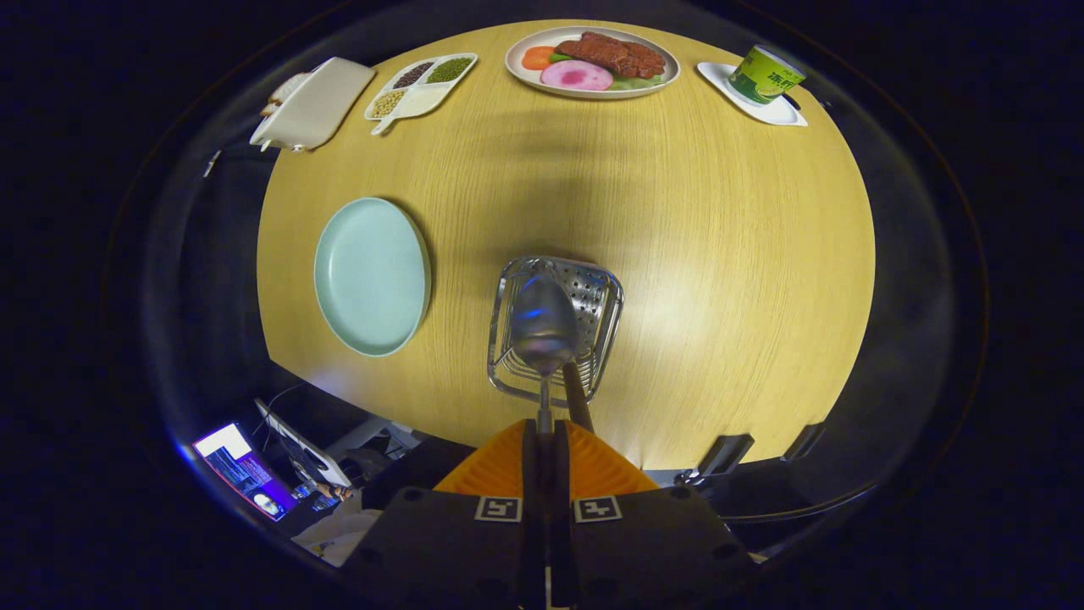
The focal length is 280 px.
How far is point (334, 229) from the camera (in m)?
0.26
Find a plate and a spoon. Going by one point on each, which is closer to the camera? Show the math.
Plate: at (370, 274), depth ≈ 28.5 cm
Spoon: at (544, 314), depth ≈ 14.7 cm
Depths: 14.7 < 28.5
Answer: spoon
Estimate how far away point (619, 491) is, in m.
0.07
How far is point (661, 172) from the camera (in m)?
0.21
